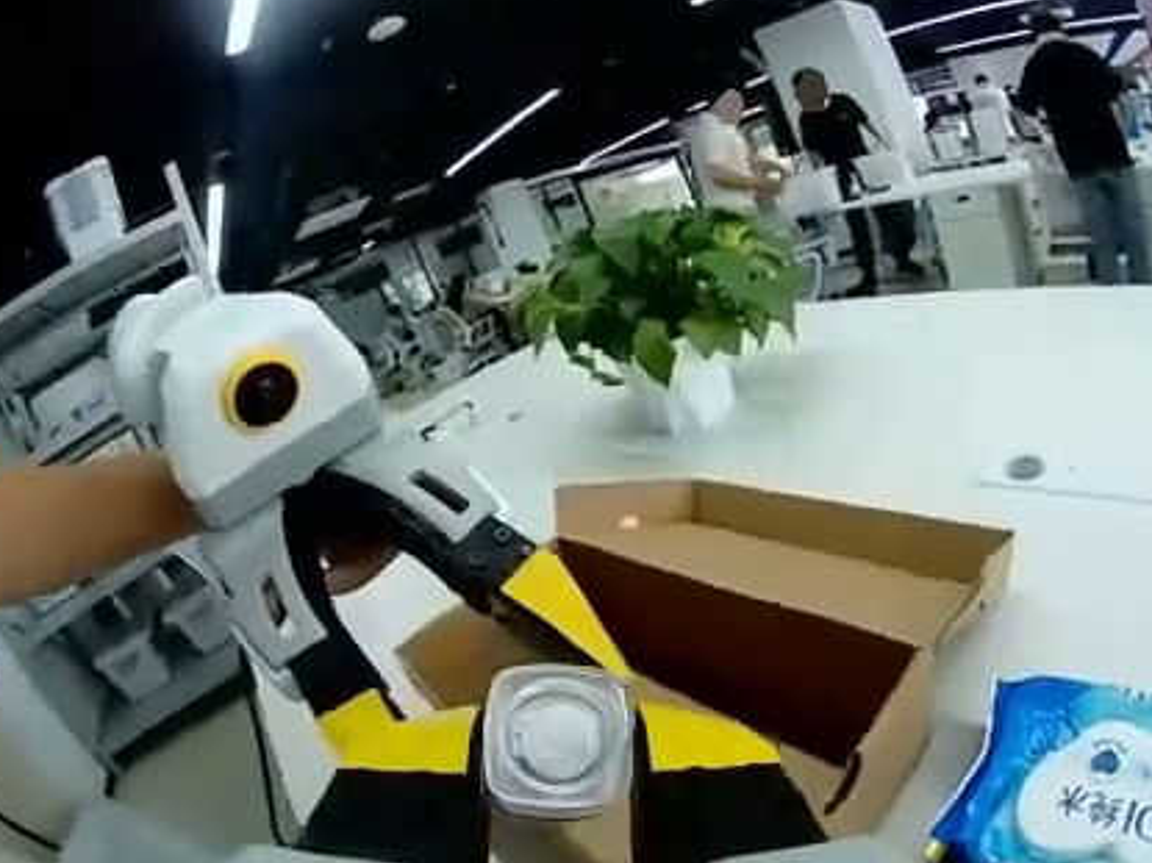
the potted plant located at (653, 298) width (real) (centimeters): 24.9
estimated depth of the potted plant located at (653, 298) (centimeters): 66.6
